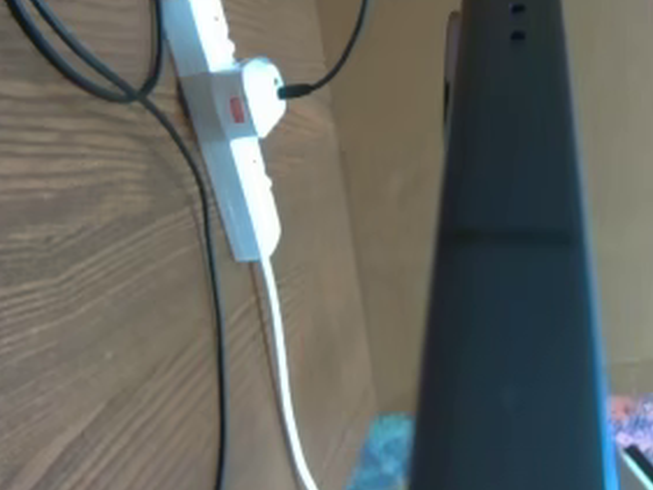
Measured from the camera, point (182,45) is 54 cm away.
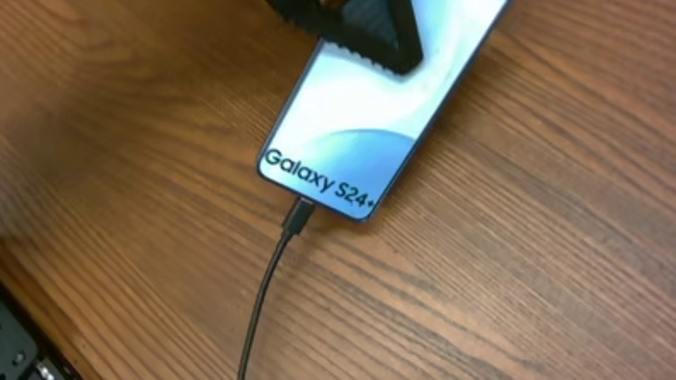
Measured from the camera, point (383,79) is 29 cm away.
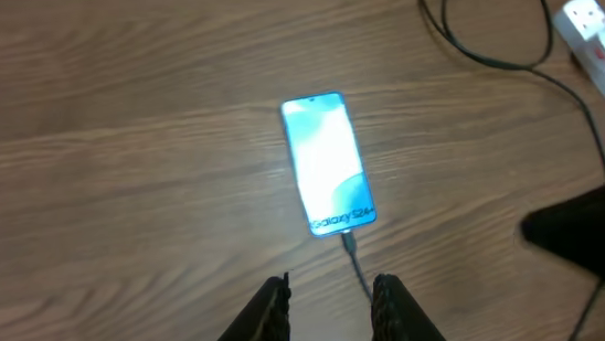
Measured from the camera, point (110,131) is 39 cm away.
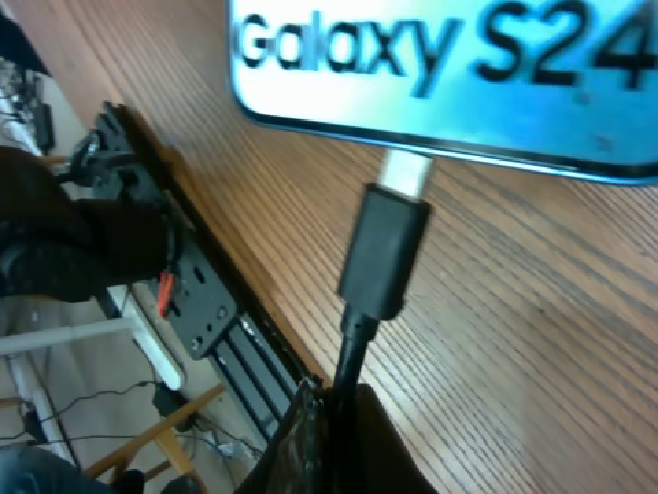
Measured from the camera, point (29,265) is 25 cm away.
